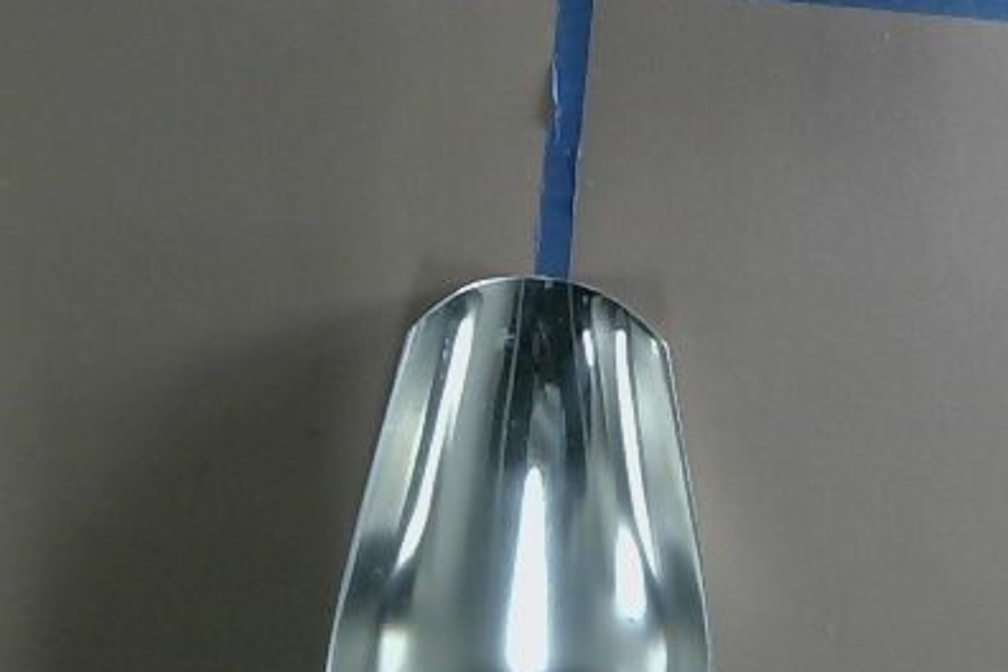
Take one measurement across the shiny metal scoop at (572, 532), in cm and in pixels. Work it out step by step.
Actual span ≈ 9.0 cm
Edges: (355, 532), (696, 532)
Span in the image = 696 - 355 = 341 px
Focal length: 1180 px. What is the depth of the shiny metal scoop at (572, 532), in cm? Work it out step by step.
Distance = focal length · actual span / span in the image = 1180 · 9.0 / 341 = 31.1 cm
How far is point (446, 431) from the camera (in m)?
0.311
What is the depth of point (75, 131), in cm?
32.3
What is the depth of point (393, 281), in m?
0.329
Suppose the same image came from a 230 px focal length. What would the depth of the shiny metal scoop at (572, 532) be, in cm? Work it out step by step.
Distance = focal length · actual span / span in the image = 230 · 9.0 / 341 = 6.1 cm
